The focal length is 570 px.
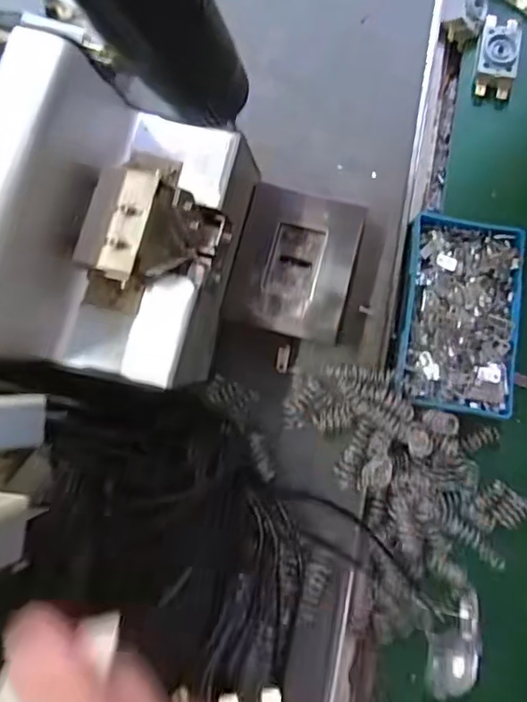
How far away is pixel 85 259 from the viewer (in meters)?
0.25

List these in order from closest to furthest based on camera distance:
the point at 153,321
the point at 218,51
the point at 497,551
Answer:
the point at 218,51, the point at 153,321, the point at 497,551

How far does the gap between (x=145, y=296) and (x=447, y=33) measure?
0.910 ft

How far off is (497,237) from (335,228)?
11.1cm

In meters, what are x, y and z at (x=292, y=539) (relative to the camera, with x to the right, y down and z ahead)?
(0.020, 0.091, 0.335)

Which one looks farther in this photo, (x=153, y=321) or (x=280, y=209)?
(x=280, y=209)

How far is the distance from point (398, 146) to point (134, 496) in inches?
9.73

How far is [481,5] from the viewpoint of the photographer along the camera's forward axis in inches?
13.31

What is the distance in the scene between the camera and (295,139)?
336mm

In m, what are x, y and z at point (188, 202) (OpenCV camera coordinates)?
(-0.032, -0.072, 0.256)

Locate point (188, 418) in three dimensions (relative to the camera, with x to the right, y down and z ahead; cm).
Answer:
(-3.7, 2.8, 33.4)

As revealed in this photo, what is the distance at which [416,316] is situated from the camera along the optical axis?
34.9cm

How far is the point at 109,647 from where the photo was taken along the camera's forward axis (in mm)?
183

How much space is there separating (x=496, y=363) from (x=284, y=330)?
13.2cm

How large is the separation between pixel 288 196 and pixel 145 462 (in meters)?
0.16

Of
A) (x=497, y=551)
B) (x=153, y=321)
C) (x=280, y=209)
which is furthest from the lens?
(x=497, y=551)

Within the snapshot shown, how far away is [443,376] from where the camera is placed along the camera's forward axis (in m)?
0.34

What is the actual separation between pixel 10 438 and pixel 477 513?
260 millimetres

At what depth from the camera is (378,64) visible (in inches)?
13.33

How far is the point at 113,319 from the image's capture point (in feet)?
0.90

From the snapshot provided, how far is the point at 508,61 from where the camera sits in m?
0.33

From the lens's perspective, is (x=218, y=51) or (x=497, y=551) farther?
(x=497, y=551)

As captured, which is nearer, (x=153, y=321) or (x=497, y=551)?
(x=153, y=321)
